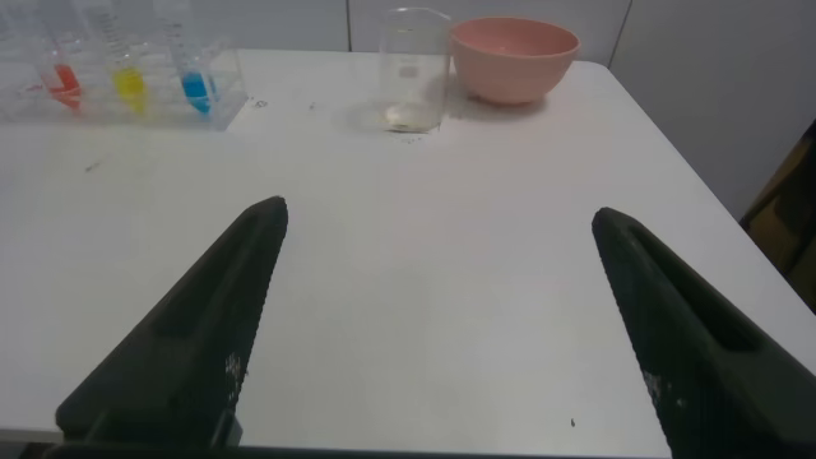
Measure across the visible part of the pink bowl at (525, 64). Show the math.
Actual span: about 12.6 cm
Edges: (454, 61), (571, 61)
Apparent span = 571 - 454 = 117 px
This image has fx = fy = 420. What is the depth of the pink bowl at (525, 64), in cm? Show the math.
Distance from the camera = focal length * actual span / apparent span = 420 * 12.6 / 117 = 45.2 cm
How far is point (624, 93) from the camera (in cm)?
53.7
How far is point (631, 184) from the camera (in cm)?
38.4
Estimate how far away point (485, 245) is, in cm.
32.0
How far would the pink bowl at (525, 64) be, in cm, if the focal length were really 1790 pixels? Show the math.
Distance from the camera = focal length * actual span / apparent span = 1790 * 12.6 / 117 = 192.8 cm
